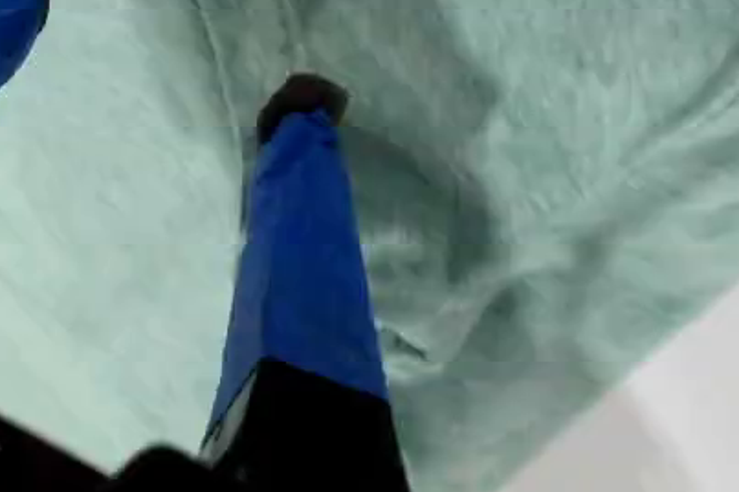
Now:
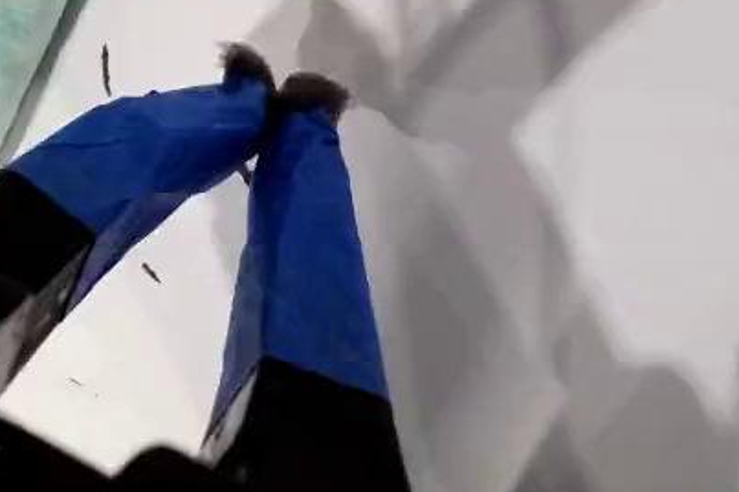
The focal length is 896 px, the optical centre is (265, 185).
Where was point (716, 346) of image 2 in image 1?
out of view
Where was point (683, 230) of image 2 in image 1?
out of view
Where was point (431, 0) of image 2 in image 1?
out of view
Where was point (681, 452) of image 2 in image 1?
out of view
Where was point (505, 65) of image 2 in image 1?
out of view
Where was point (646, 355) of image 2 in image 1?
out of view
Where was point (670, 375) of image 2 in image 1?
out of view
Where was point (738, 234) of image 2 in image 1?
out of view
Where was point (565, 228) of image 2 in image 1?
out of view
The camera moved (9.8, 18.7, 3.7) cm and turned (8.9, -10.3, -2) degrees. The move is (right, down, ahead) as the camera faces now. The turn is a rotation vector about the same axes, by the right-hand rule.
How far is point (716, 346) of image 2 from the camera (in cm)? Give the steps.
Same point in image 1: out of view, so can't triangulate
Estimated depth ≈ 12.3 cm
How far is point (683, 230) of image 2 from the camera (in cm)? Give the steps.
Same point in image 1: out of view, so can't triangulate
Estimated depth ≈ 12.2 cm
